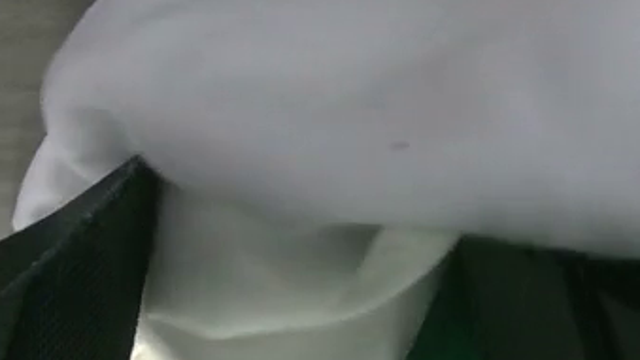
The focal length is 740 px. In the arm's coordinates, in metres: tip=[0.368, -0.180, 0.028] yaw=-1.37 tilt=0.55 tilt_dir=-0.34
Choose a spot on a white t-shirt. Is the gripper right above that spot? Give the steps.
White t-shirt: pixel (440, 82)
Where the gripper would land: (311, 173)
Error right in the image ~ 0.014 m
Error up in the image ~ 0.028 m
Image right, in the arm's axes = (cos(yaw), sin(yaw)) = (cos(-1.37), sin(-1.37)) = (0.199, -0.980)
Image up, in the arm's axes = (-sin(yaw), cos(yaw)) = (0.980, 0.199)
Move = error right * image right + error up * image up = 0.014 * (0.199, -0.980) + 0.028 * (0.980, 0.199) = (0.030, -0.008) m
New position = tip + move = (0.368, -0.180) + (0.030, -0.008) = (0.398, -0.188) m
Length of the move = sqrt(0.030**2 + (-0.008)**2) = 0.031 m
Lined up (within 0.02 m)? 0.031 >= 0.02, so no
